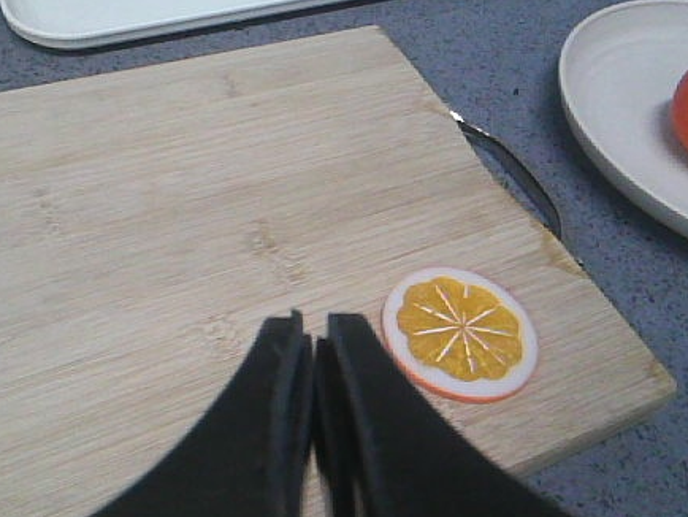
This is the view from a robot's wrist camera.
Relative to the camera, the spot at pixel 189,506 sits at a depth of 7 cm.
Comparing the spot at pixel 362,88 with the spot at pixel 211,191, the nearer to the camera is the spot at pixel 211,191.
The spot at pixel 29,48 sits 39 cm from the camera.
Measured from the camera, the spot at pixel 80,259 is 30 cm away.
